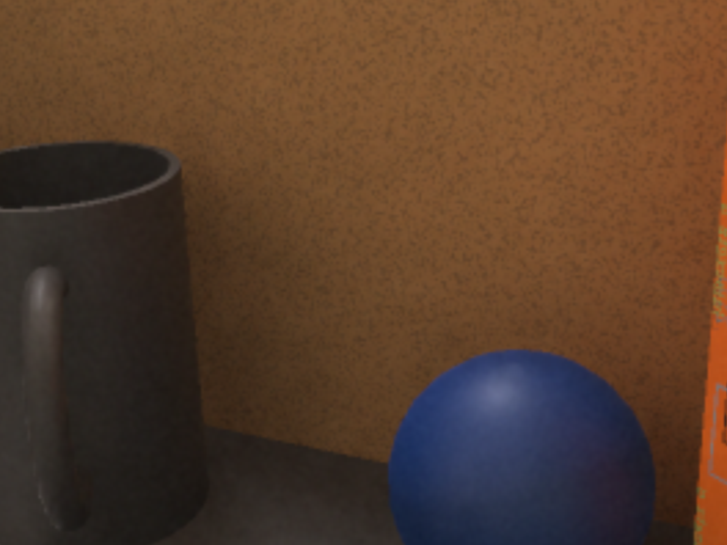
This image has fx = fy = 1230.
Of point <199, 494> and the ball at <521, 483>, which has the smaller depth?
ball at <521, 483>
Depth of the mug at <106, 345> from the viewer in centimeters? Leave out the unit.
32
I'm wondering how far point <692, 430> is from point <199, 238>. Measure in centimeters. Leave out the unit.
16
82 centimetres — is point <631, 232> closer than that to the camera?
yes
